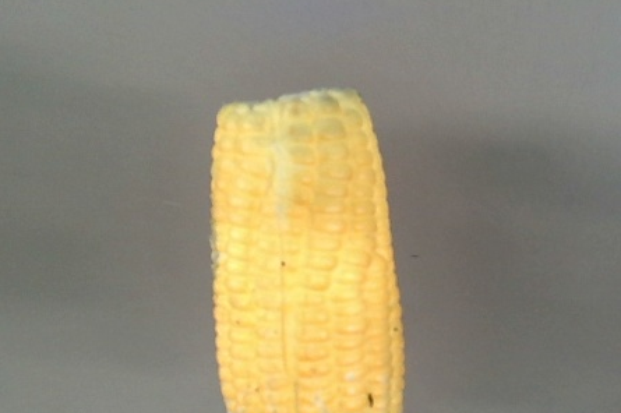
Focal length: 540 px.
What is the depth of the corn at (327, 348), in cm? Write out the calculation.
Real size ~ 4.3 cm
Endpoints: (218, 354), (402, 345)
Size in the image = sqrt((402 - 218)**2 + (354 - 345)**2) = 184 px
Distance from the camera = focal length * real size / size in the image = 540 * 4.3 / 184 = 12.6 cm
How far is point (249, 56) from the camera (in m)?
0.254
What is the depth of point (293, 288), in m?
0.113
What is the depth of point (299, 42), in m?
0.252
